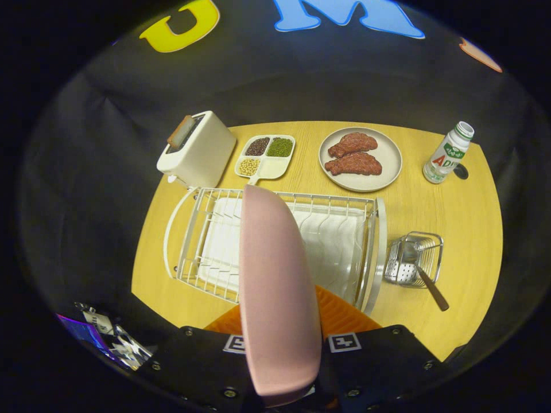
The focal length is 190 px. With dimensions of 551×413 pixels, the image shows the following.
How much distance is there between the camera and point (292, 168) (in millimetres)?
476

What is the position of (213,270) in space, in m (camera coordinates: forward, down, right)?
(0.420, 0.177, -0.156)

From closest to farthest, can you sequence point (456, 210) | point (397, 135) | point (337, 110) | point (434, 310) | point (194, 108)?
1. point (434, 310)
2. point (456, 210)
3. point (397, 135)
4. point (337, 110)
5. point (194, 108)

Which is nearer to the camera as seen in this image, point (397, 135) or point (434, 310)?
point (434, 310)

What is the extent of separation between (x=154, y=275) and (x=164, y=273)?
0.218 ft

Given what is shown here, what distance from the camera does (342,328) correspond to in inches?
2.90

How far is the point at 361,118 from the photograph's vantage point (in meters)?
0.48

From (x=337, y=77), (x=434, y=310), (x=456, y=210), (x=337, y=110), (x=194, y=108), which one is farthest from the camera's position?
(x=194, y=108)

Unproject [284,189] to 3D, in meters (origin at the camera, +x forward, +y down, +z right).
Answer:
(0.457, -0.049, 0.021)

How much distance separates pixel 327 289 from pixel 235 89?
2.252 feet

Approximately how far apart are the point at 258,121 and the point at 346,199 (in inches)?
19.51

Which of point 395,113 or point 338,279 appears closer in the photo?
point 338,279

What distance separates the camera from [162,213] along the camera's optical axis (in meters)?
0.58

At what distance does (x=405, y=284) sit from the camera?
258 mm

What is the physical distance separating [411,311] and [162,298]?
674 millimetres

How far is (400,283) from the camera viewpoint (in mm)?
264

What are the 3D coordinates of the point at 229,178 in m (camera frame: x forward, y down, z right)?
(0.536, -0.094, -0.136)

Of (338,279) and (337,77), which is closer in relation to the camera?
(338,279)

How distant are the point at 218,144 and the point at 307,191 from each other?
308 mm

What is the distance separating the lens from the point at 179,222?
1.731 feet

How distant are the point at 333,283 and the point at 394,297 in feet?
0.43

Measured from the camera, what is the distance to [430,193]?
1.078 ft

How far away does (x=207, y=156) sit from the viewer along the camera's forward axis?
1.559ft
